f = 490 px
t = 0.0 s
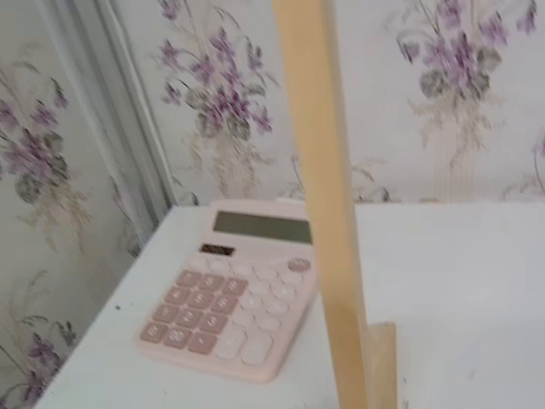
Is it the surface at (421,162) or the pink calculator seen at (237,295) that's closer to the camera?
The pink calculator seen at (237,295).

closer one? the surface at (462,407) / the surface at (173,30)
The surface at (462,407).

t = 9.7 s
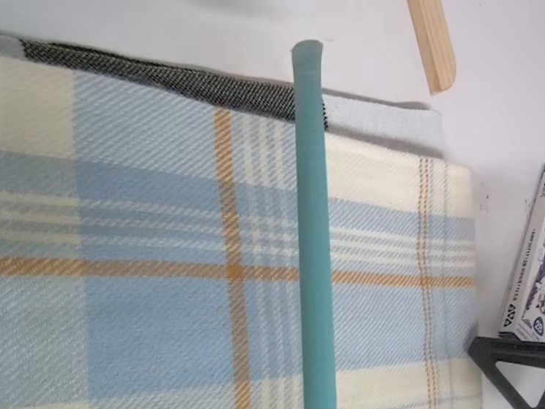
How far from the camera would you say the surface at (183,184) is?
26.1 cm.

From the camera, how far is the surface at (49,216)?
22.6 cm.

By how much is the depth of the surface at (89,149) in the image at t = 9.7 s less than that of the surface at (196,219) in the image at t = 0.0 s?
26.5 cm.

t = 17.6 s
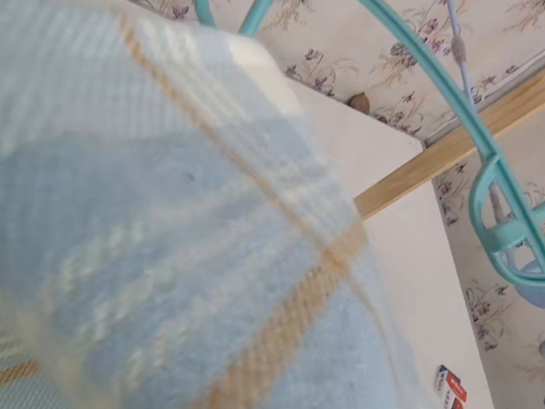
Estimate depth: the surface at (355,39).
72.2 cm.

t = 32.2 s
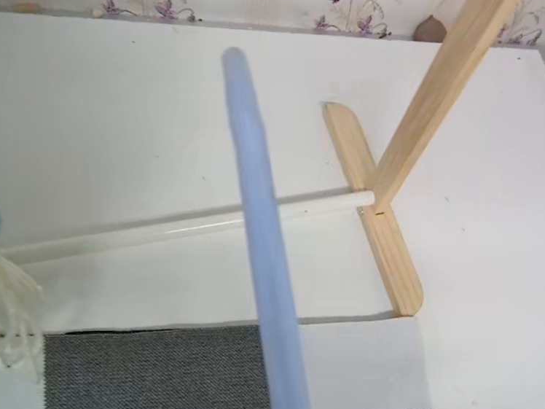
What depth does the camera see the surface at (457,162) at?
52.1 cm.

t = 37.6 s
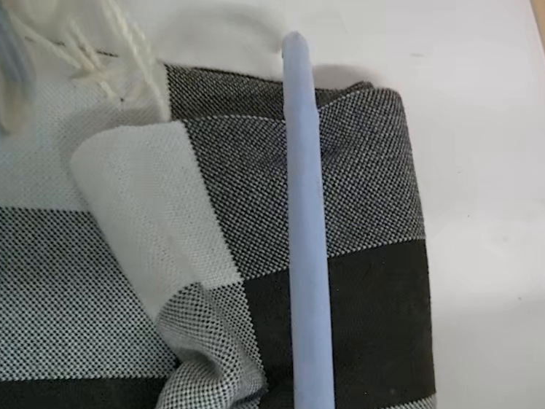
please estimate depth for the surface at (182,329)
21.8 cm.

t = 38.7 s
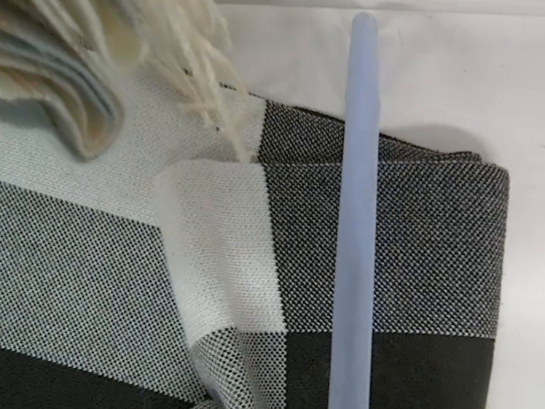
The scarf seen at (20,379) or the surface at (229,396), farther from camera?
The scarf seen at (20,379).

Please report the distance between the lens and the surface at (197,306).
21.8 cm.

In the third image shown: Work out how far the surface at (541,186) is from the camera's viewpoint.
79.9 cm.

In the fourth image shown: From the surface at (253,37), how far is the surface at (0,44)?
23.6 cm.

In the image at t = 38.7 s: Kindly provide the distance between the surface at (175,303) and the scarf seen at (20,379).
8.5 cm.

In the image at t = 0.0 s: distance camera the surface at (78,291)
46.9 cm.

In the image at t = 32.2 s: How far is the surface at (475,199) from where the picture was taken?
50.1 cm.

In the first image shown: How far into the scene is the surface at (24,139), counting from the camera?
43.3 cm.

